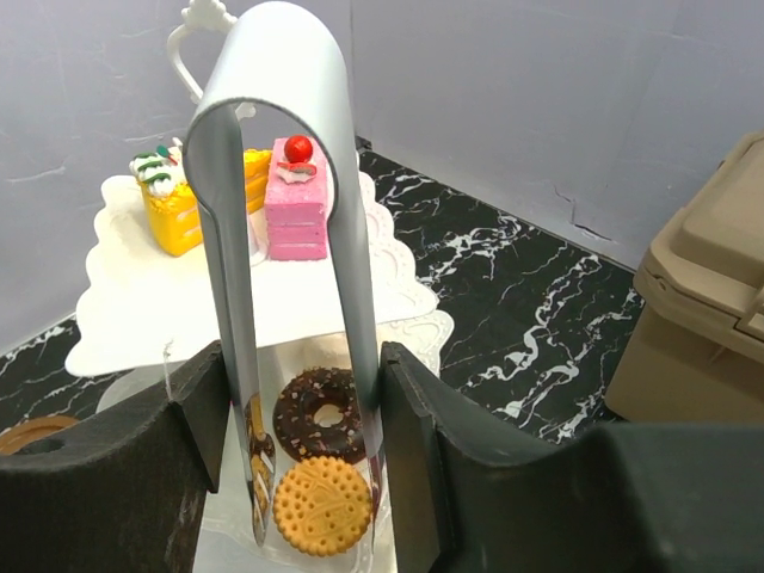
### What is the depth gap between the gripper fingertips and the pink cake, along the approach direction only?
approximately 99 millimetres

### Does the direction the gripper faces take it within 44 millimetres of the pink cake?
yes

